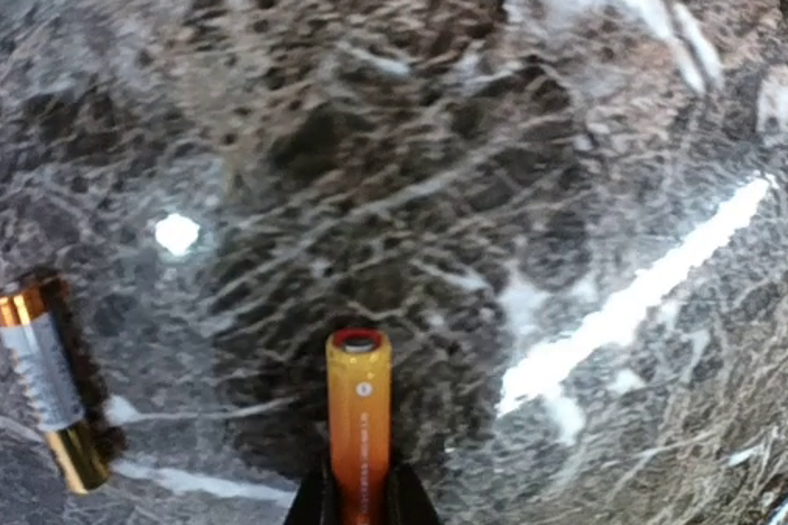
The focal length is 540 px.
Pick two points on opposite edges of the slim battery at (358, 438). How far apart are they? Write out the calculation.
Physical span ≈ 1.0 cm
Edges: (330, 438), (390, 438)
Span in the image = 390 - 330 = 60 px
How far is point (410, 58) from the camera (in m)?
0.081
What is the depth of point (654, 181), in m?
0.084
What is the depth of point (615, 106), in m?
0.082
